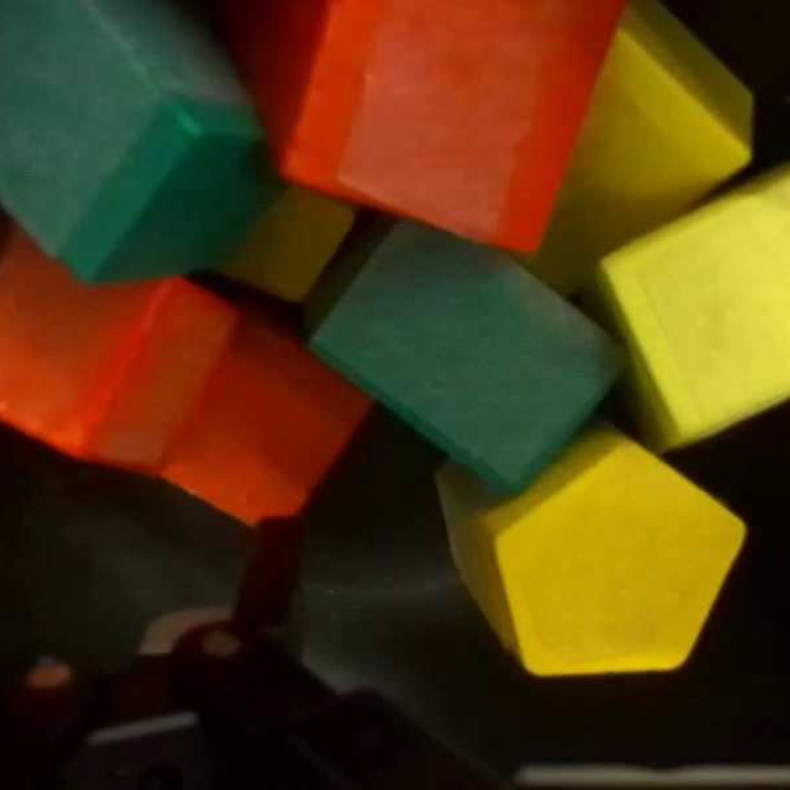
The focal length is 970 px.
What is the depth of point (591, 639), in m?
0.139
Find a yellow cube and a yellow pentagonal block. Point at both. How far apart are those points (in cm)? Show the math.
Yellow cube: at (756, 303), depth ≈ 12.4 cm
Yellow pentagonal block: at (622, 568), depth ≈ 13.6 cm
Gap across the image ≈ 3.8 cm
Depth gap = 13.6 - 12.4 = 1.2 cm
Straight-line distance = √(gap across the image² + depth gap²) = √(3.8² + 1.2²) = 4.0 cm
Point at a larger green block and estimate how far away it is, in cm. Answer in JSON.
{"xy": [95, 132], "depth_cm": 11.2}
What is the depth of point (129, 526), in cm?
18.2
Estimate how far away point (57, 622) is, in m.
0.169
